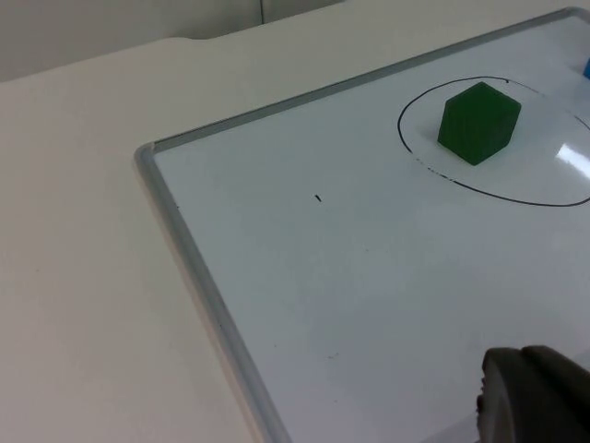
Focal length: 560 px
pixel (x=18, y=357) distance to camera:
42.7 cm
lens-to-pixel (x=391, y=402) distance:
39.6 cm
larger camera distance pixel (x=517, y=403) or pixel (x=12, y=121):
pixel (x=12, y=121)
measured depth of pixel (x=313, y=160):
56.3 cm
